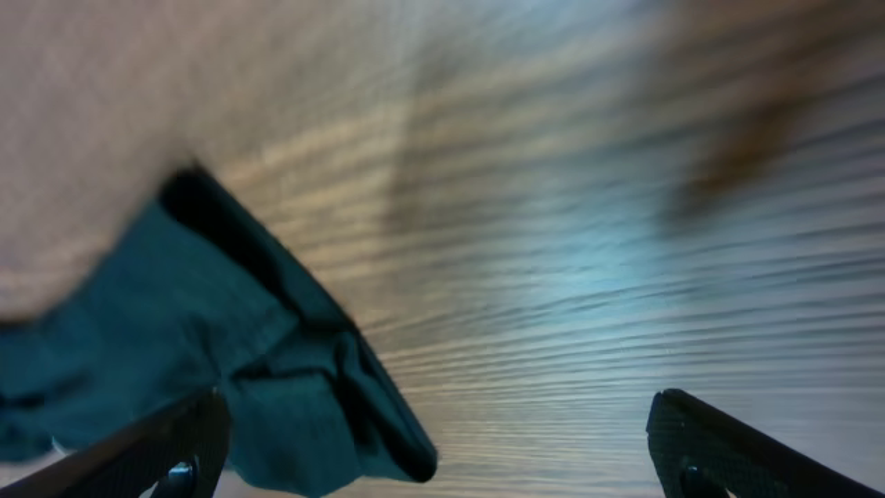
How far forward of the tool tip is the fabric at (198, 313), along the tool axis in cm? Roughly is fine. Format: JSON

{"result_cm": 10}

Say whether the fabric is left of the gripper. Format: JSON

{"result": true}

